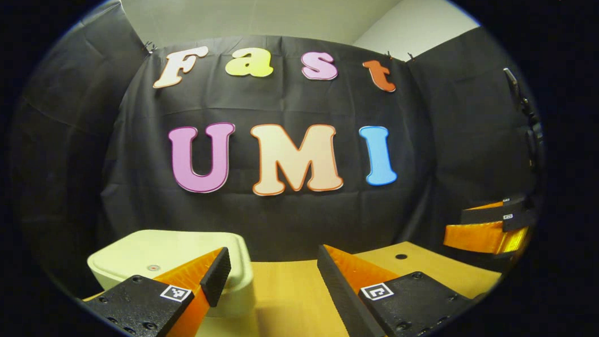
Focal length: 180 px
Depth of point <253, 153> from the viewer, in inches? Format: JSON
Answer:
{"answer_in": 25.3}
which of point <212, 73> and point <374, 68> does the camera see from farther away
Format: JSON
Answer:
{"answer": "point <374, 68>"}
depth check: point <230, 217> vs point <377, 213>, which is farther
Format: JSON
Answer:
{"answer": "point <377, 213>"}
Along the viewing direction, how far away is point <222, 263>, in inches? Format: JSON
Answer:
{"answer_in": 4.5}
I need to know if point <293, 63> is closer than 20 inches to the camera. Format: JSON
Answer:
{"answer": false}
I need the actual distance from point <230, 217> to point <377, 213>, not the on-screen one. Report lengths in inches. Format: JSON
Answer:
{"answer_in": 23.9}
